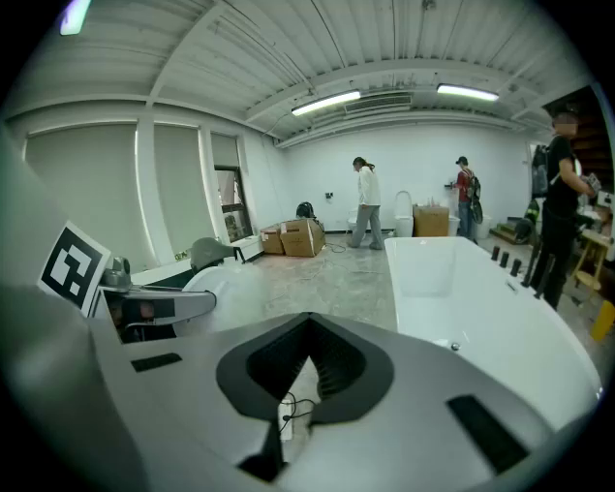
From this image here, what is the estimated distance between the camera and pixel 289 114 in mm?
2415

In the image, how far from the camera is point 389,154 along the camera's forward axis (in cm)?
264.7

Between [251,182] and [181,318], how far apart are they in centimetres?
304.5

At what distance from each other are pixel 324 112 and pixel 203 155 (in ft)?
8.348

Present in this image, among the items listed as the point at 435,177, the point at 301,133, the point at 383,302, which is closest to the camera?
the point at 383,302

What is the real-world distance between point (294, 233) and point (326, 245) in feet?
2.790

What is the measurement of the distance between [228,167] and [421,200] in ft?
13.256

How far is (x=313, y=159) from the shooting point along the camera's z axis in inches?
133.66

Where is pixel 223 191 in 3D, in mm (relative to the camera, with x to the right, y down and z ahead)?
(-1589, -1027, 2453)

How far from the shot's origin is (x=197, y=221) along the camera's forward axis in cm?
193.8

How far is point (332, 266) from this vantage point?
6.742 ft

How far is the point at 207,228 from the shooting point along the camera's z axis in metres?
2.100

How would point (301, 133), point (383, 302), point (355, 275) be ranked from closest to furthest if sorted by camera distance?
point (383, 302), point (355, 275), point (301, 133)

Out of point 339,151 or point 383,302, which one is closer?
point 383,302

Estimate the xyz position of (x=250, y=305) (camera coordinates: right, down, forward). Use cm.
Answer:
(-7.6, 7.9, 18.1)

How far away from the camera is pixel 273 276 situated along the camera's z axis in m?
2.033

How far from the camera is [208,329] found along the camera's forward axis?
0.146 metres

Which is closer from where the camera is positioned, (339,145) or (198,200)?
(198,200)

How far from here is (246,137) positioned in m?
2.450

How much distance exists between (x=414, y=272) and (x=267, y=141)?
378.5 cm

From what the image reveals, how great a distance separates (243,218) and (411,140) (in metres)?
3.984

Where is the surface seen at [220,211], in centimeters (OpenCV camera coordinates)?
(-139.6, -54.7, 212.2)

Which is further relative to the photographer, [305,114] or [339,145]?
[339,145]
